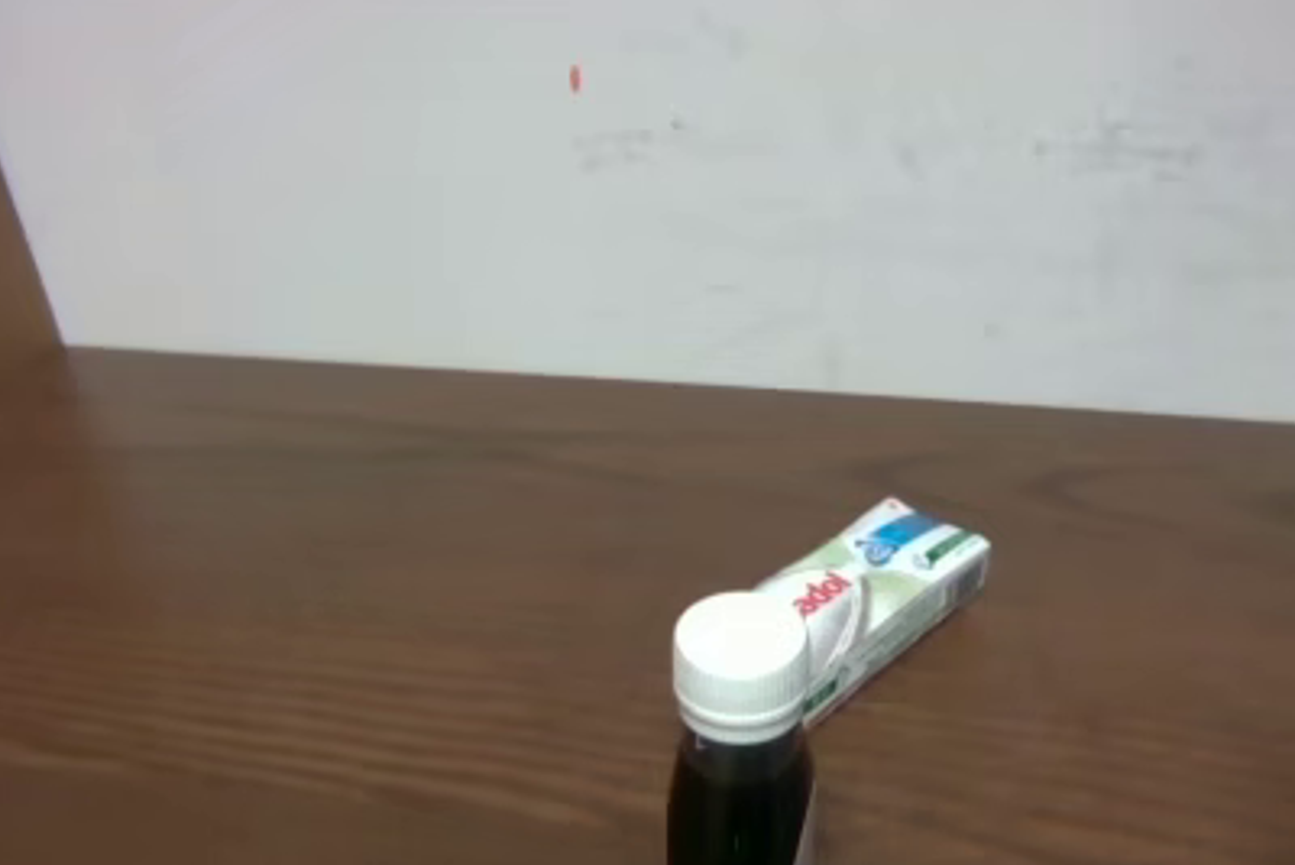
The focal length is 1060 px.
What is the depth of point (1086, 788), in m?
0.35
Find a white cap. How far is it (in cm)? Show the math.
Pixel: (746, 665)
Edge pixels: (741, 594), (741, 743)
Size in the image = 743 − 594 = 149 px
Real size ≈ 3.3 cm
Depth = focal length × real size ÷ size in the image = 1060 × 3.3 ÷ 149 = 23.5 cm
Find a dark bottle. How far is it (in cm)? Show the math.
Pixel: (746, 766)
Edge pixels: (668, 813), (810, 813)
Size in the image = 810 − 668 = 142 px
Real size ≈ 3.4 cm
Depth = focal length × real size ÷ size in the image = 1060 × 3.4 ÷ 142 = 25.4 cm
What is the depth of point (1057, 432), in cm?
57.7
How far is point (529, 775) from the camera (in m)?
0.35
